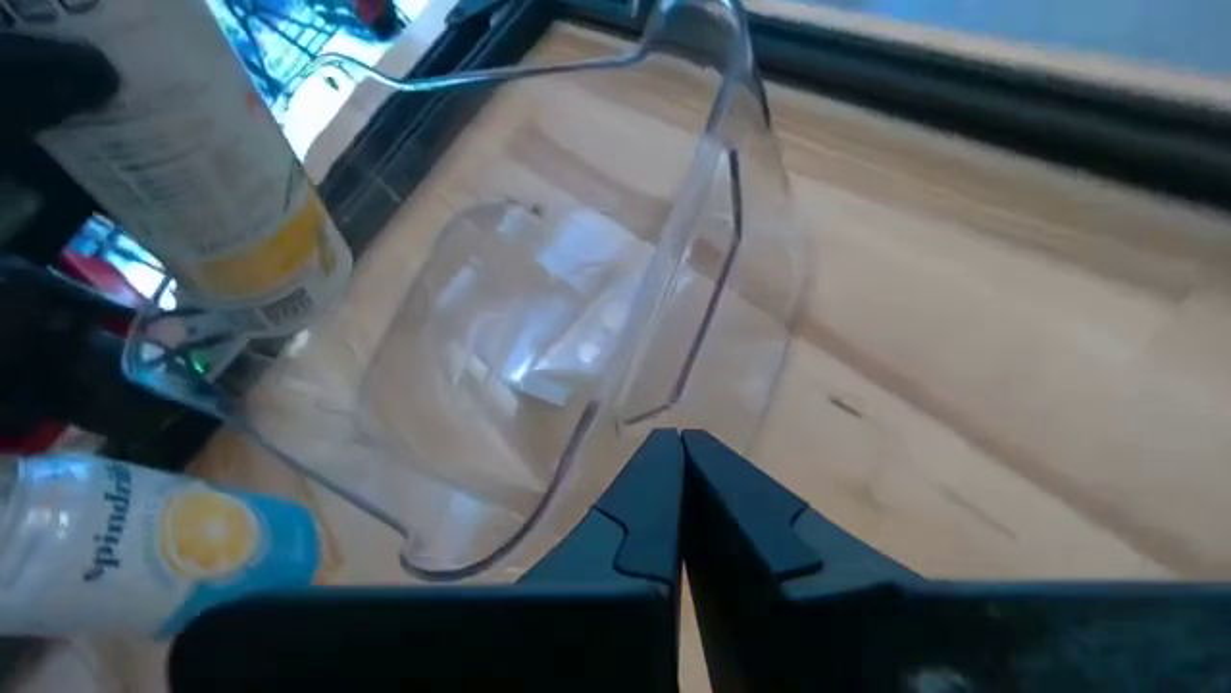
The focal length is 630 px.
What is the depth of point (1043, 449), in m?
0.18
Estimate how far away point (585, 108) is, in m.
0.35
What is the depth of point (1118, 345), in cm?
17.8
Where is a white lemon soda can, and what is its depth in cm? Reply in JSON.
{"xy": [139, 545], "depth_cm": 23.7}
